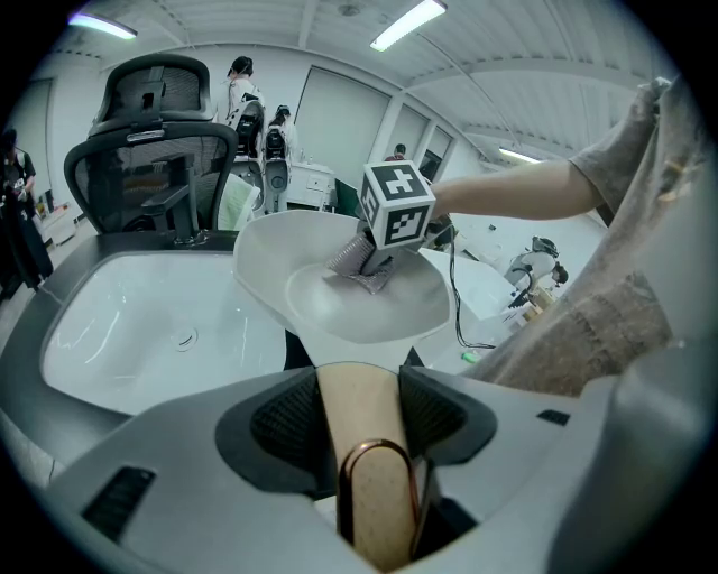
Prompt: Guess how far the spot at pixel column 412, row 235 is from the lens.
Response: approximately 21.0 centimeters

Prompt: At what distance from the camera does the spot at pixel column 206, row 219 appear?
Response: approximately 46.9 centimeters

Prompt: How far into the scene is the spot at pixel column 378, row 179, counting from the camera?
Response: approximately 16.5 centimeters

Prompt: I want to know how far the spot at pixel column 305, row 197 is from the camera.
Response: approximately 262.5 centimeters

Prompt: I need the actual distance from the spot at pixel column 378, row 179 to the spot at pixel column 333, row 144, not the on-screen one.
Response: approximately 355.5 centimeters

